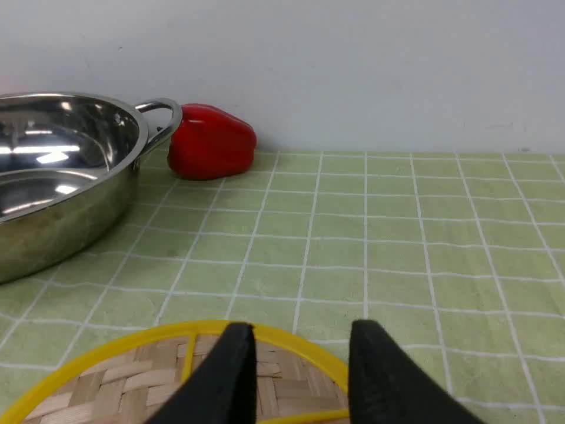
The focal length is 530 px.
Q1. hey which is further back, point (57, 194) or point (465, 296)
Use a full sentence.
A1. Comparing point (57, 194) with point (465, 296), the object at greater depth is point (57, 194).

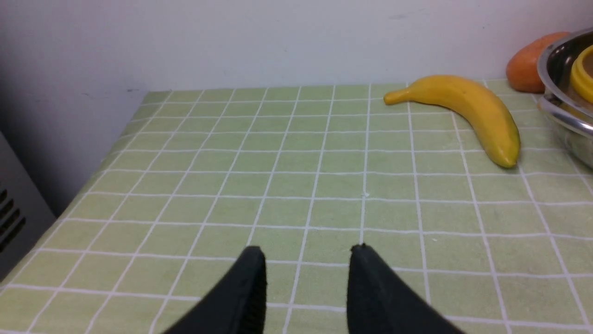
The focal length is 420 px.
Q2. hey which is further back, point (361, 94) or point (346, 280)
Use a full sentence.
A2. Comparing point (361, 94) with point (346, 280), the object at greater depth is point (361, 94).

